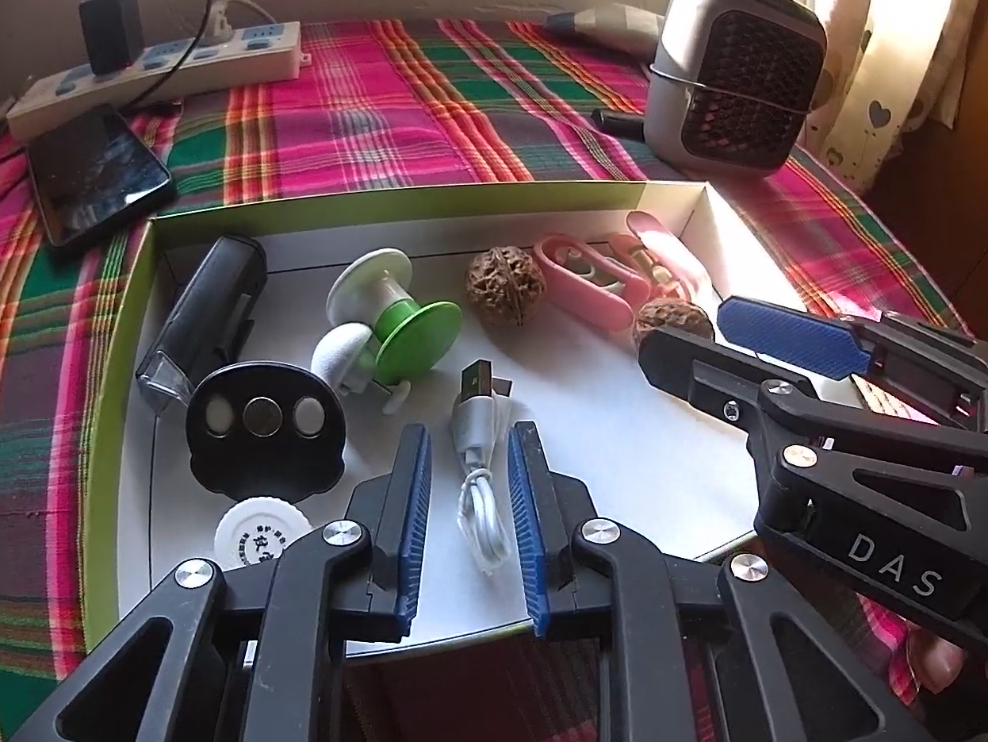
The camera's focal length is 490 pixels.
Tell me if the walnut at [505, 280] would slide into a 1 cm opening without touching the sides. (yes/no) no
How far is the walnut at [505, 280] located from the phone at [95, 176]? ~23.3 cm
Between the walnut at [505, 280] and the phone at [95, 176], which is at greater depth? the phone
